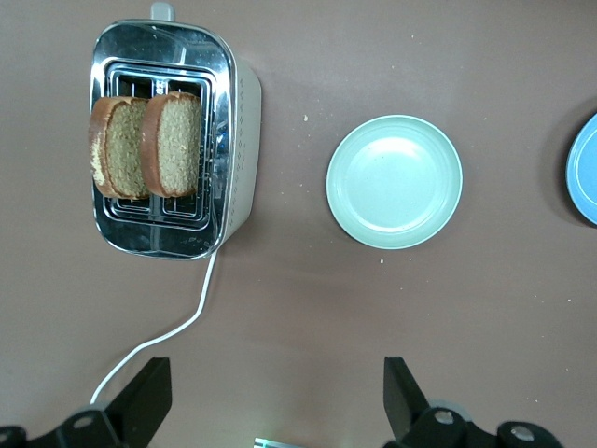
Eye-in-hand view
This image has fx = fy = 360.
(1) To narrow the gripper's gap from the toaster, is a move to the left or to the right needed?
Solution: left
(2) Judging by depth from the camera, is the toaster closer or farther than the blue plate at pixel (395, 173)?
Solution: closer
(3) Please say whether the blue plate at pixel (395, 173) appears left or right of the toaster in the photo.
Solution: right
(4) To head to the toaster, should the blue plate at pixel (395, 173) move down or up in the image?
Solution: up
